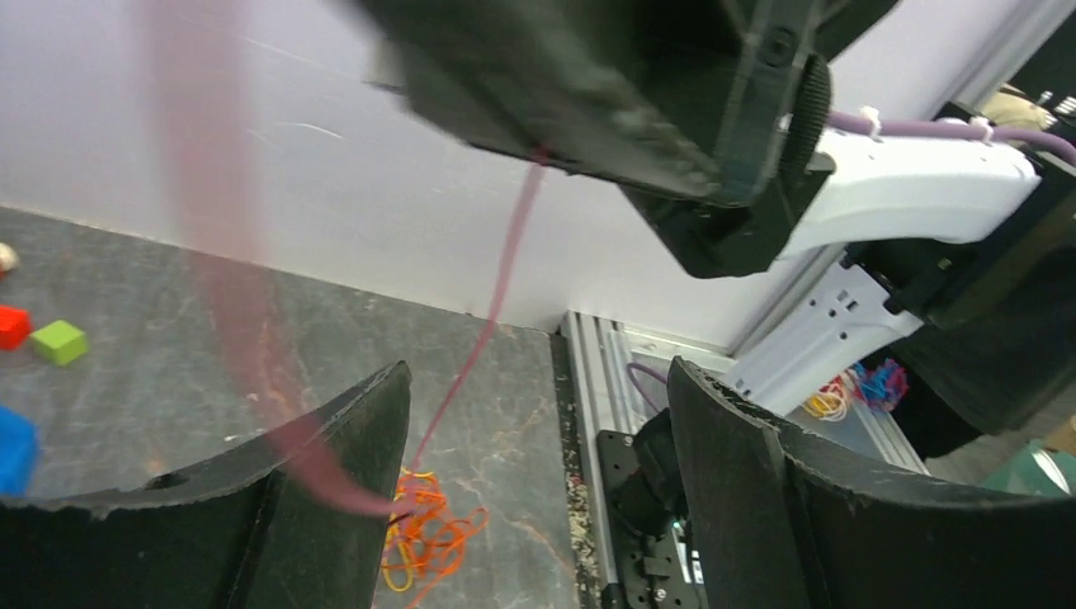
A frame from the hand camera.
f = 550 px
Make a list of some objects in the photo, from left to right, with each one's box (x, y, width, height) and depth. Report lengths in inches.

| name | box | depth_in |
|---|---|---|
| red cube | [0, 306, 32, 44] | 18.1 |
| green cube | [30, 320, 59, 45] | 18.1 |
| orange string | [382, 469, 105, 140] | 18.7 |

